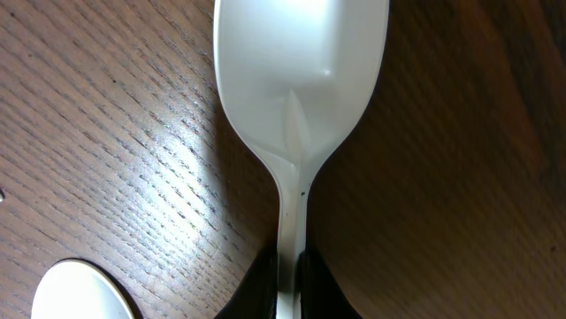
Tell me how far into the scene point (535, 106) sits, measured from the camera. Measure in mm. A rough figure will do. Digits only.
81
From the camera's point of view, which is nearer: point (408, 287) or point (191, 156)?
point (191, 156)
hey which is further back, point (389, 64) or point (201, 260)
point (201, 260)
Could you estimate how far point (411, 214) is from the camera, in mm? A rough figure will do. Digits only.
93
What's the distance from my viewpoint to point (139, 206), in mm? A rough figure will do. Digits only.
88
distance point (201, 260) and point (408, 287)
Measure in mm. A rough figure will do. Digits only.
75
